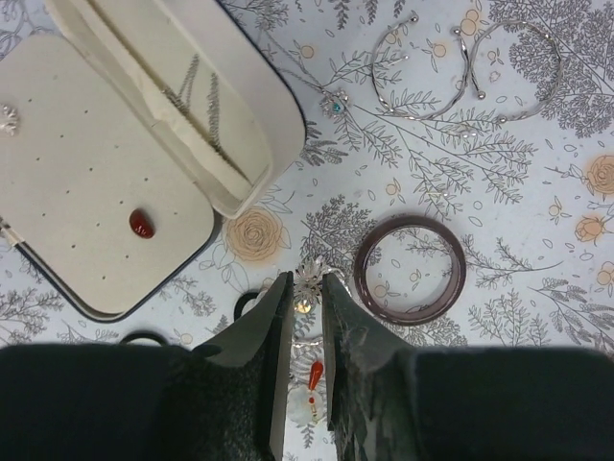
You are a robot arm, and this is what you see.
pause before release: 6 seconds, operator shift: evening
Query: What's the camera depth reading for the small blue-centred stud at (335, 102)?
Result: About 25.1 cm.
Query: Need to know the nearer one: the red bead at (142, 224) or the point at (295, 133).
Result: The point at (295, 133), I think.
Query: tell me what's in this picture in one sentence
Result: a dark gripper is over a floral-patterned surface scattered with jewellery, with an open cream-lined case at the left.
Query: Determine the distance from the point at (358, 213) to the small blue-centred stud at (335, 102).
Result: I'd say 7.6 cm.
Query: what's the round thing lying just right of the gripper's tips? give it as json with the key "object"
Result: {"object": "brown bangle"}
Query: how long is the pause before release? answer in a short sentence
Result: the pause before release is 6 seconds.
Query: Determine the additional camera distance of the red drop at (315, 373) over the point at (8, 119).
Result: 5.5 cm behind.
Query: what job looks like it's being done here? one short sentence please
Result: it looks like jewellery is being picked up and sorted into a case.
